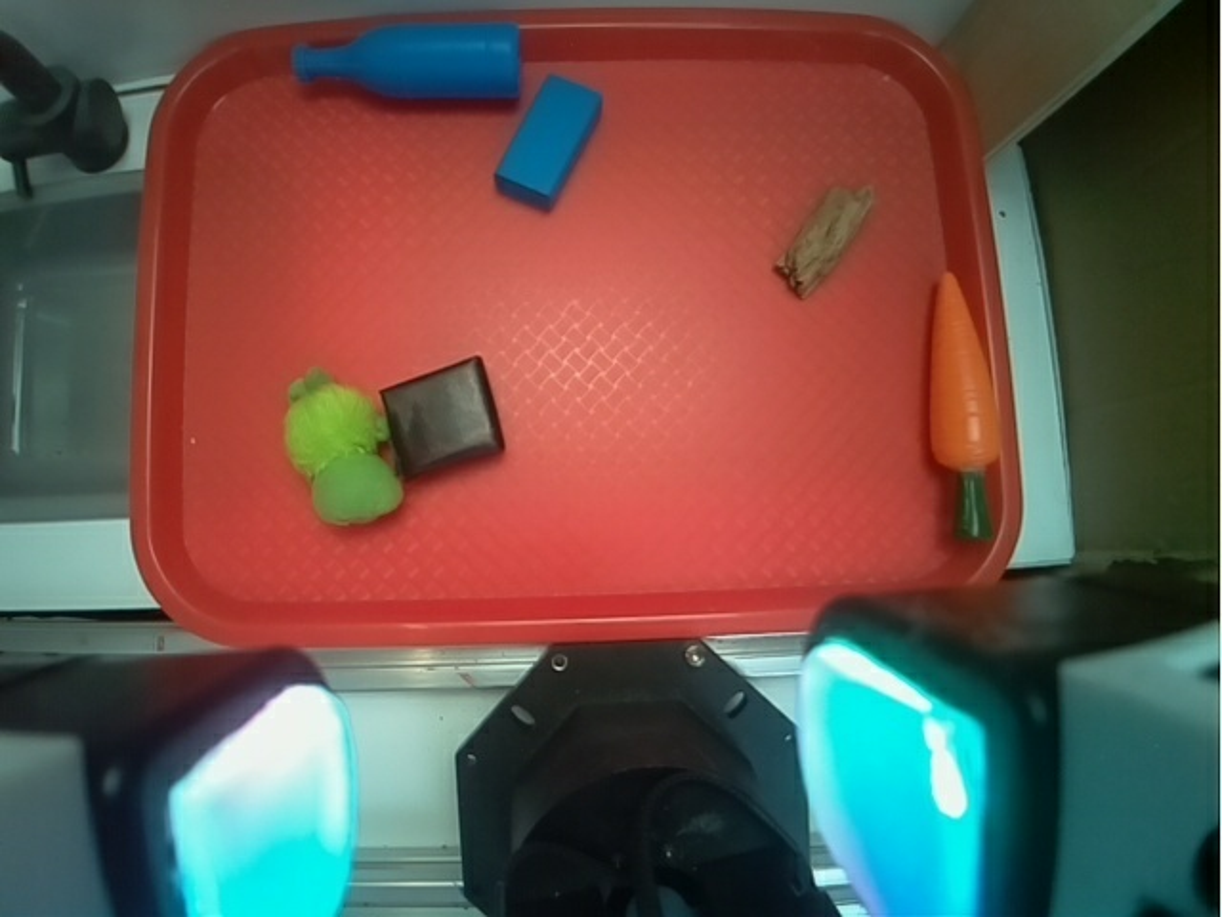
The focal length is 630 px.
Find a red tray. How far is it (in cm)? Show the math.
Pixel: (669, 574)
Opposite edges: (137, 341), (1001, 308)
Size in the image = √((1001 - 137)² + (341 - 308)²) = 865 px
Real size ≈ 42.3 cm
Distance = focal length × real size / size in the image = 630 × 42.3 / 865 = 30.8 cm
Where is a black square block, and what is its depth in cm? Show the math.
Pixel: (443, 413)
Opposite edges: (389, 434), (493, 402)
Size in the image = √((493 - 389)² + (434 - 402)²) = 109 px
Real size ≈ 5.1 cm
Distance = focal length × real size / size in the image = 630 × 5.1 / 109 = 29.5 cm
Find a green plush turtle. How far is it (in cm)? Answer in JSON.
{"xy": [335, 447], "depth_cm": 28.5}
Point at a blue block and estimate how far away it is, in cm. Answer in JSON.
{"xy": [548, 142], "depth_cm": 31.3}
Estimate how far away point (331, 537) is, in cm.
30.2
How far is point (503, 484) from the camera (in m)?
0.306
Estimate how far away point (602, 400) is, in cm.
31.1
